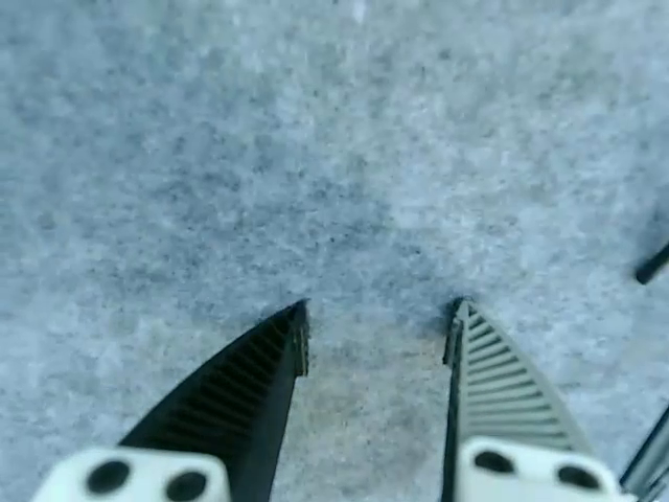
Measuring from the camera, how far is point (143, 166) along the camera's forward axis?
0.098m

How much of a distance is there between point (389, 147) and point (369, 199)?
1.2cm

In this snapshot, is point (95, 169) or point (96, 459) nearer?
point (96, 459)

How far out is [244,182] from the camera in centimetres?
10.1

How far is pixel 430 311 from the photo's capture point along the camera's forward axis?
0.406 ft

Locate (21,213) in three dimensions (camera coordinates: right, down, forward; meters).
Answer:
(-0.068, -0.008, 0.103)

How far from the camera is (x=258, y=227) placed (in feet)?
0.353

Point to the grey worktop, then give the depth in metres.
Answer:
(314, 126), 0.100 metres

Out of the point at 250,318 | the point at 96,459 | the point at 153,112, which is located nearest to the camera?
the point at 96,459

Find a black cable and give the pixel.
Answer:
(652, 264)

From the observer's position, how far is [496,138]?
0.103m

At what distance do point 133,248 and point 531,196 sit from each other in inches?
3.66

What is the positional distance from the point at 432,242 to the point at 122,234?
0.072 m

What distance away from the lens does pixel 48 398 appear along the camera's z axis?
0.438 ft

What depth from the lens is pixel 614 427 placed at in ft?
0.508

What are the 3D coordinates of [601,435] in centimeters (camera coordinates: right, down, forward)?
(8.9, 6.1, 15.7)

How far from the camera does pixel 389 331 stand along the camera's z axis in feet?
0.413

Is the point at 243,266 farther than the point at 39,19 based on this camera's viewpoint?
Yes

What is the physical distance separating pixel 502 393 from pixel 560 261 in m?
0.043
